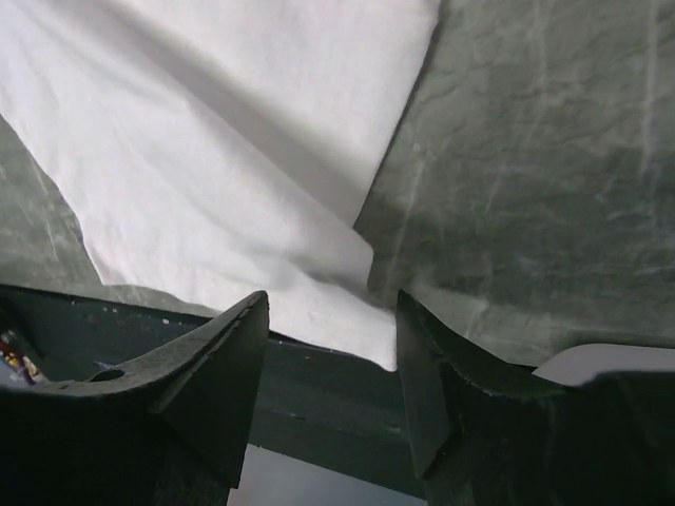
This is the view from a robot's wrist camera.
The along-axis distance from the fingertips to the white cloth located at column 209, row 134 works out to 0.045 m.
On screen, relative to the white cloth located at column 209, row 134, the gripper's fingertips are lower.
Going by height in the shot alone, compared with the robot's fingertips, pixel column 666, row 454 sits lower.
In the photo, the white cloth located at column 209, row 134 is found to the left of the gripper.
